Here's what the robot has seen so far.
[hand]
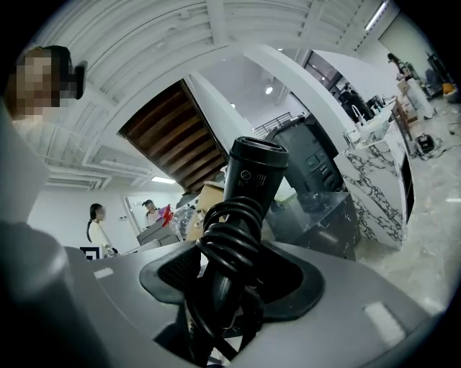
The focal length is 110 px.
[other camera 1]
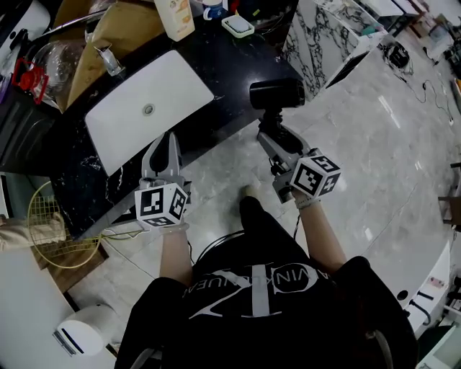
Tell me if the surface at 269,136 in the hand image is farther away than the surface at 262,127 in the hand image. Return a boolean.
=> False
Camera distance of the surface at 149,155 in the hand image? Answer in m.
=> 1.69 m.
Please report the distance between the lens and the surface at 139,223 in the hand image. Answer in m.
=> 2.00 m.
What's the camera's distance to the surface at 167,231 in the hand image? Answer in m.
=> 0.84 m.
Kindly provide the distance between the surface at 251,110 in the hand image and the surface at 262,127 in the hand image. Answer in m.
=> 1.11 m.
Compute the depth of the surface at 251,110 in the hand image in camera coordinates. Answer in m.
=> 5.04 m.
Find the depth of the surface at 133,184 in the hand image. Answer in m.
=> 2.31 m.
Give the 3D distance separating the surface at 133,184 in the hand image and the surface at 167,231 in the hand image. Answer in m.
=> 2.52 m.
